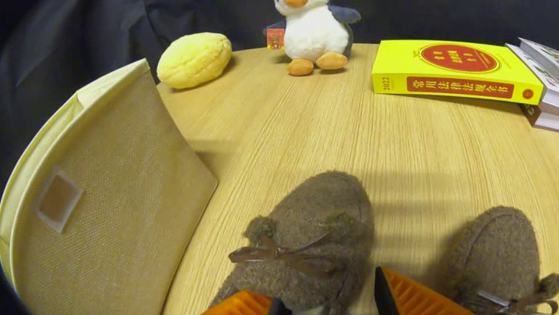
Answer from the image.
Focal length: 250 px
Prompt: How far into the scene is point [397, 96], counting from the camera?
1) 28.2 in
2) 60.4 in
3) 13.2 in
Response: 3

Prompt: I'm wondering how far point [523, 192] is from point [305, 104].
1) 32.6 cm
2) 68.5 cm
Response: 1

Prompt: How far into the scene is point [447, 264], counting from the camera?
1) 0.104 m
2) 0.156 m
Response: 2

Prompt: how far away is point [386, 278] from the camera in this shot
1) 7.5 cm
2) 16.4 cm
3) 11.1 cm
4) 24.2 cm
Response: 3

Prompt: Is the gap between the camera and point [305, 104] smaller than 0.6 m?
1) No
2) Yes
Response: 2

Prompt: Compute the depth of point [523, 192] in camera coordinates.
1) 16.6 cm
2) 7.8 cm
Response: 1

